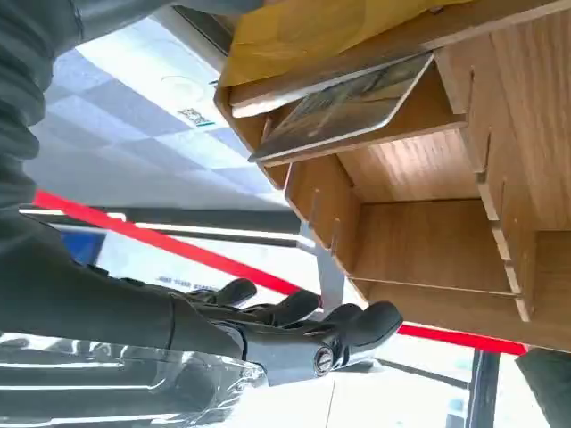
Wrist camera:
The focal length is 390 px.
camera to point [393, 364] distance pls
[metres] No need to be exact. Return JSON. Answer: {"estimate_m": 3.06}
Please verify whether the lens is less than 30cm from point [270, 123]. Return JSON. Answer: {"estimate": true}
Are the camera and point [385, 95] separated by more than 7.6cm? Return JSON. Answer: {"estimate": true}
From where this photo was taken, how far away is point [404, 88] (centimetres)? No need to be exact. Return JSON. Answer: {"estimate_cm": 10}
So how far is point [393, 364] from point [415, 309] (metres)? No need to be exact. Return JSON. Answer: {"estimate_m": 3.15}
